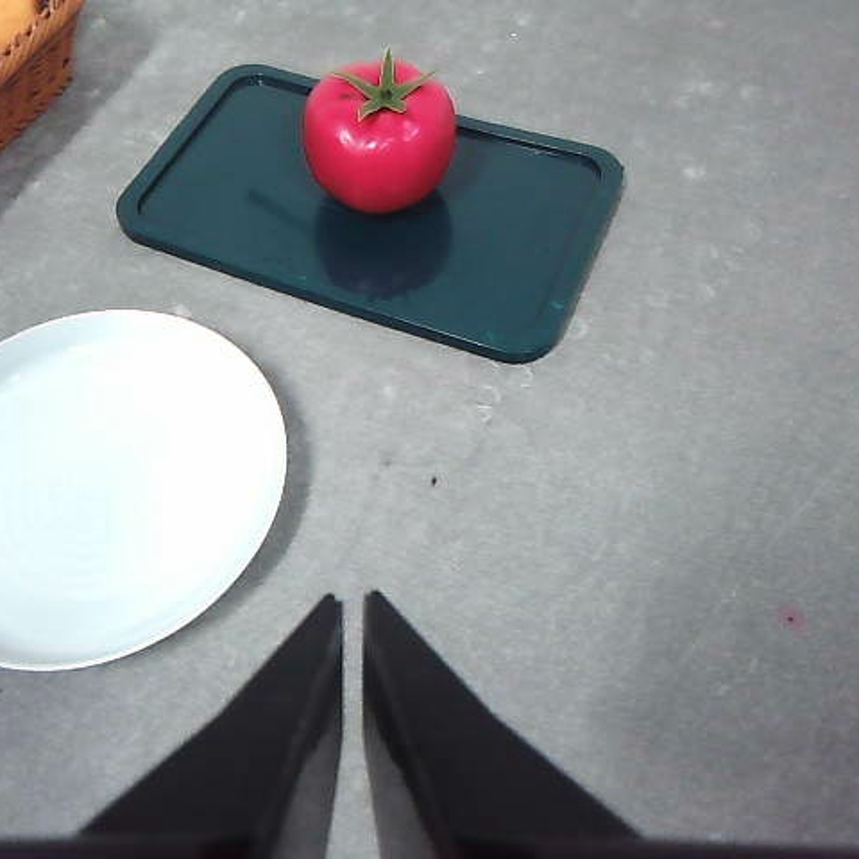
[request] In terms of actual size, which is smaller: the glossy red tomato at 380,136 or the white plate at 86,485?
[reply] the glossy red tomato
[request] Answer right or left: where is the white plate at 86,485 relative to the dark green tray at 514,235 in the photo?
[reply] left
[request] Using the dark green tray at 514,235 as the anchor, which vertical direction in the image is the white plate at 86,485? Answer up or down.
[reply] down
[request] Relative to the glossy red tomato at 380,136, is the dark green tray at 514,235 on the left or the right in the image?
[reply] right
